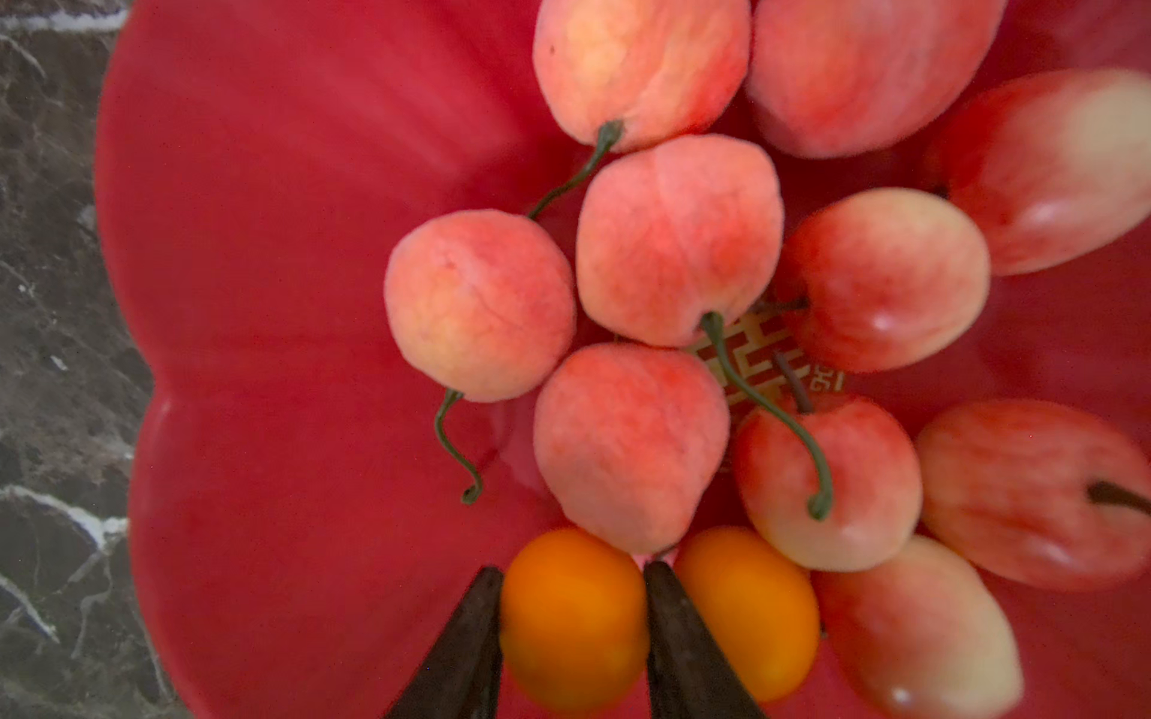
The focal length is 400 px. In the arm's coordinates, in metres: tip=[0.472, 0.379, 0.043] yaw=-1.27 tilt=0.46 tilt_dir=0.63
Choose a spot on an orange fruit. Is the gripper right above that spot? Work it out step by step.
Orange fruit: at (574, 623)
Where the gripper would land: (576, 587)
Error right in the picture ~ 0.003 m
Error up in the picture ~ 0.005 m, ignoring height (the point only appears below the landing spot because of the viewpoint)
Picture right, in the arm's axes = (cos(yaw), sin(yaw)) = (cos(-1.27), sin(-1.27)) = (0.296, -0.955)
Picture up, in the arm's axes = (-sin(yaw), cos(yaw)) = (0.955, 0.296)
Move = error right * picture right + error up * picture up = 0.003 * (0.296, -0.955) + 0.005 * (0.955, 0.296) = (0.006, -0.001) m
Goal = tip + move = (0.472, 0.379) + (0.006, -0.001) = (0.478, 0.378) m
Length of the move = sqrt(0.006**2 + (-0.001)**2) = 0.006 m
Lined up (within 0.02 m)? 0.006 < 0.02, so yes
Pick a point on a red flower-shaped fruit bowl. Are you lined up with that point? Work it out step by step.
Red flower-shaped fruit bowl: at (279, 279)
Where the gripper would land: (576, 587)
Error right in the picture ~ -0.064 m
Error up in the picture ~ 0.067 m
Picture right, in the arm's axes = (cos(yaw), sin(yaw)) = (cos(-1.27), sin(-1.27)) = (0.296, -0.955)
Picture up, in the arm's axes = (-sin(yaw), cos(yaw)) = (0.955, 0.296)
Move = error right * picture right + error up * picture up = -0.064 * (0.296, -0.955) + 0.067 * (0.955, 0.296) = (0.045, 0.081) m
Goal = tip + move = (0.472, 0.379) + (0.045, 0.081) = (0.517, 0.460) m
Length of the move = sqrt(0.045**2 + 0.081**2) = 0.093 m
Lined up (within 0.02 m)? 0.093 >= 0.02, so no
